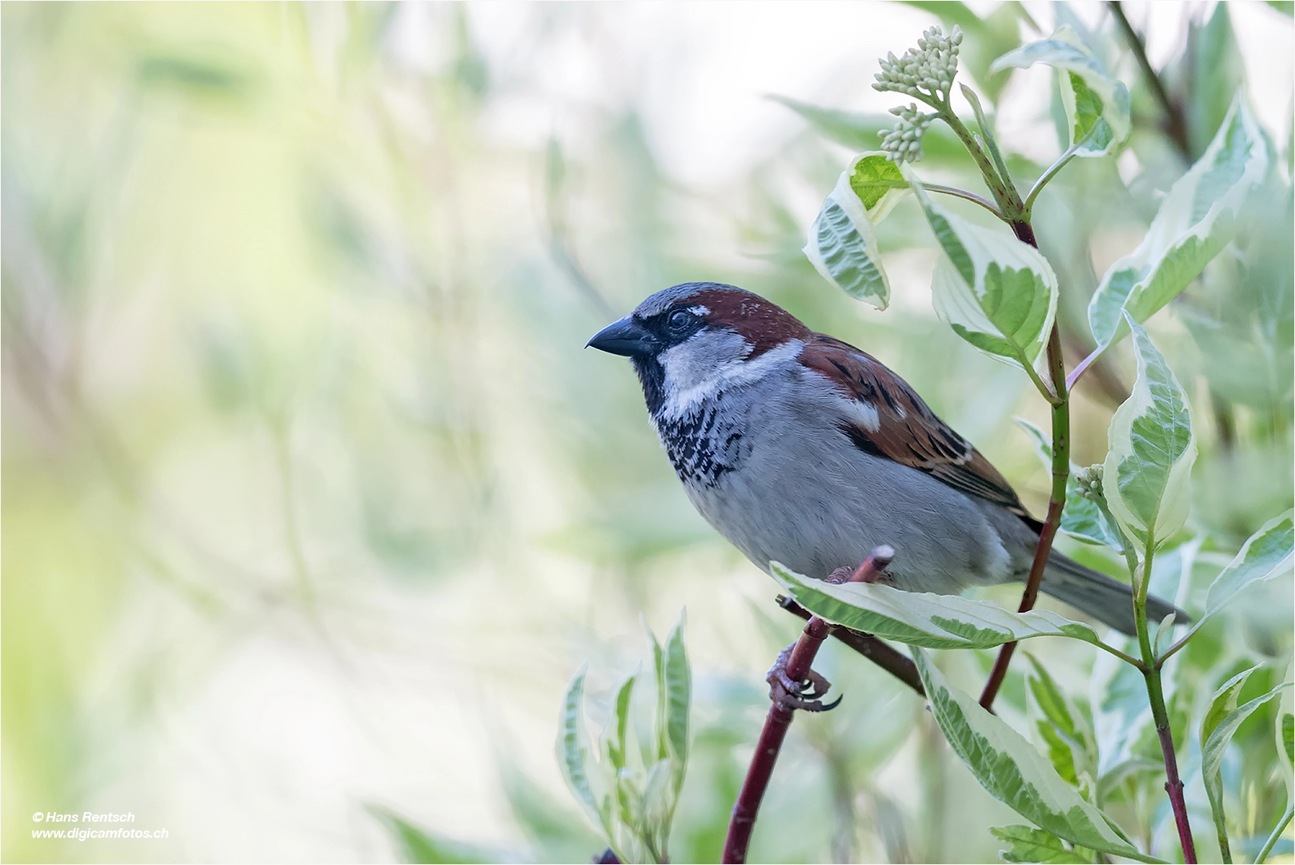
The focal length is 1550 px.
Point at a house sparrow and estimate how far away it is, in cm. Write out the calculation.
Location: (830, 454)
Opposite edges: (613, 324), (1183, 620)
Apparent size = √((1183 − 613)² + (620 − 324)²) = 642 px
True size ≈ 16.2 cm
Depth = focal length × true size / apparent size = 1550 × 16.2 / 642 = 39.1 cm
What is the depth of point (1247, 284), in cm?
37.8
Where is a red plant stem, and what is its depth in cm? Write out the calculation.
Location: (1054, 496)
Opposite edges: (992, 707), (1031, 228)
Apparent size = √((1031 − 992)² + (707 − 228)²) = 481 px
True size ≈ 8.6 cm
Depth = focal length × true size / apparent size = 1550 × 8.6 / 481 = 27.7 cm
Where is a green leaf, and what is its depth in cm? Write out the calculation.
Location: (924, 613)
Opposite edges: (773, 577), (1095, 640)
Apparent size = √((1095 − 773)² + (640 − 577)²) = 328 px
True size ≈ 5.8 cm
Depth = focal length × true size / apparent size = 1550 × 5.8 / 328 = 27.4 cm
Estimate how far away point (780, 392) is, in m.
0.388
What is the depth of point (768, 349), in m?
0.405
